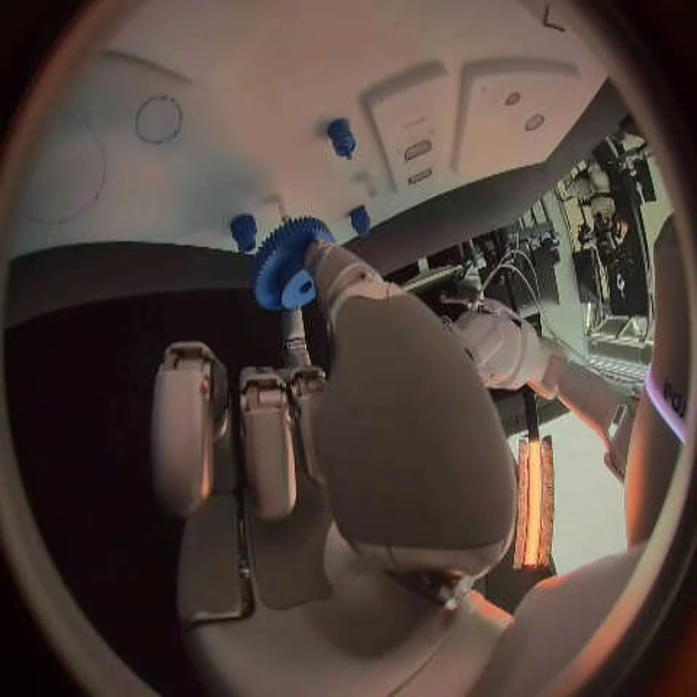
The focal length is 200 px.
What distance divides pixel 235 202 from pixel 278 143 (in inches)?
2.06

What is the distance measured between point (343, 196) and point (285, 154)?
0.079m

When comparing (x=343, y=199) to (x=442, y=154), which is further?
(x=343, y=199)

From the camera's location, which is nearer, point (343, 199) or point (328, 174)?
point (328, 174)

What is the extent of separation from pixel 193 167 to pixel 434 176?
0.673 feet

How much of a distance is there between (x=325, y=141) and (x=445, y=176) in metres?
0.138

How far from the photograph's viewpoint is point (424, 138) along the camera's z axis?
106 mm

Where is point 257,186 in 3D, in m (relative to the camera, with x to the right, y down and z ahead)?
(-0.062, -0.094, 0.115)

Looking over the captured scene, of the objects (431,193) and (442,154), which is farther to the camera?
(431,193)

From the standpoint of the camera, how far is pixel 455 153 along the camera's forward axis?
0.125 m

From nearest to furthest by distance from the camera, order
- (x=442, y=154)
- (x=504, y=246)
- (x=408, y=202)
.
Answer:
(x=442, y=154), (x=408, y=202), (x=504, y=246)

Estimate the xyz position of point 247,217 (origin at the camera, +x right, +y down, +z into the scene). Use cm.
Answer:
(-7.9, -8.7, 13.6)

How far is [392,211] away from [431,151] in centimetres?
10.4

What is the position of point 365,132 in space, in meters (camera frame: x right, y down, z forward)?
(0.015, -0.117, 0.101)

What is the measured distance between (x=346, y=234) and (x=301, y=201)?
0.106 meters

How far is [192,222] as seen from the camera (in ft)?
0.365

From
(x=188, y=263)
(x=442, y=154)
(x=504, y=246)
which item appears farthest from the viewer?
(x=504, y=246)

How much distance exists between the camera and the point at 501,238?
494 millimetres

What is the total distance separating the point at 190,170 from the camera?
74mm

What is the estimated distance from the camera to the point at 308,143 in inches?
3.85

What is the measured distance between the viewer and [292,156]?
0.103m

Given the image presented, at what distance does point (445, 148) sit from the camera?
0.391ft

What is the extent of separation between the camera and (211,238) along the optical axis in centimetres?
14.0
